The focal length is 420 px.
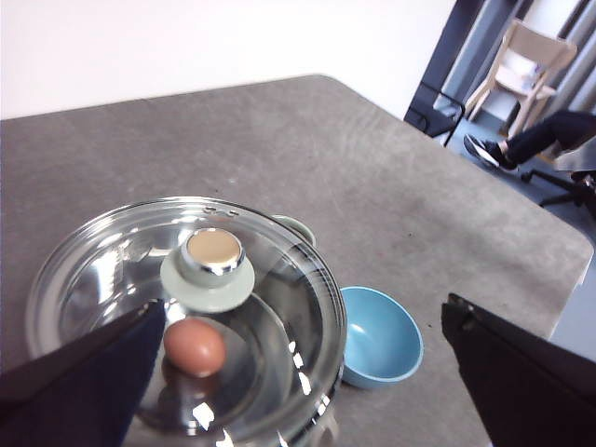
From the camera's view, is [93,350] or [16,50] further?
[16,50]

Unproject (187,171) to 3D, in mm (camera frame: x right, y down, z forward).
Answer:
(-186, -83, 671)

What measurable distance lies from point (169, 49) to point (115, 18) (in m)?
0.118

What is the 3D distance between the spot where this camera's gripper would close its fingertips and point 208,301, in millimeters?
180

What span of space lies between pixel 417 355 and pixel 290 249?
191 mm

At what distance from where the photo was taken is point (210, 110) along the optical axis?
32.83 inches

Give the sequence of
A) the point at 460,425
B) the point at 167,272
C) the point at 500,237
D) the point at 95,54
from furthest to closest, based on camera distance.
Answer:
the point at 500,237, the point at 95,54, the point at 460,425, the point at 167,272

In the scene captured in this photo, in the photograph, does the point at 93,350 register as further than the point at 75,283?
No

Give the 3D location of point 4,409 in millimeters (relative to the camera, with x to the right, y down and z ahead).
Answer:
(-51, 31, 71)

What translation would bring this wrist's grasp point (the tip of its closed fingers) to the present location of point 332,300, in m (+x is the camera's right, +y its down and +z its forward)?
(0.024, 0.040, 0.235)

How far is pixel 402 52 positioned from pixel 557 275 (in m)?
0.892

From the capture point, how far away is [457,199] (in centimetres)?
82.3

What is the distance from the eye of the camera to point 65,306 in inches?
12.26

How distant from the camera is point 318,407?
0.297 meters

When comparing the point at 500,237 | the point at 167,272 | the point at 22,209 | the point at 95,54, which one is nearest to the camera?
the point at 167,272

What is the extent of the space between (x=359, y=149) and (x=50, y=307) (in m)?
0.678

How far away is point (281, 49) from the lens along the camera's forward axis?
0.974 m

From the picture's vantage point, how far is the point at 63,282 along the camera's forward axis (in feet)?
1.041

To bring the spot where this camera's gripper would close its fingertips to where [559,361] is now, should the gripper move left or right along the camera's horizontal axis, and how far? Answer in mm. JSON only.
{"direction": "right", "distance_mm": 53}

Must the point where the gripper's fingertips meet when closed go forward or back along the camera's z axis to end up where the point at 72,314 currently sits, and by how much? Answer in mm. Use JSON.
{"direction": "forward", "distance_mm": 182}

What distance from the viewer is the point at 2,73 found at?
0.610 metres

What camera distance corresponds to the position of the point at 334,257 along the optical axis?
0.611 meters

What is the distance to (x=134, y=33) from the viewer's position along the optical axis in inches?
27.96

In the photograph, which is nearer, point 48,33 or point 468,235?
point 48,33

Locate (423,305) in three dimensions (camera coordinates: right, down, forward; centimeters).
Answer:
(16.3, 11.3, 58.4)

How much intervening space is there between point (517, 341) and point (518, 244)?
0.738 meters

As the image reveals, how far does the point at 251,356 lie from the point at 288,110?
25.13 inches
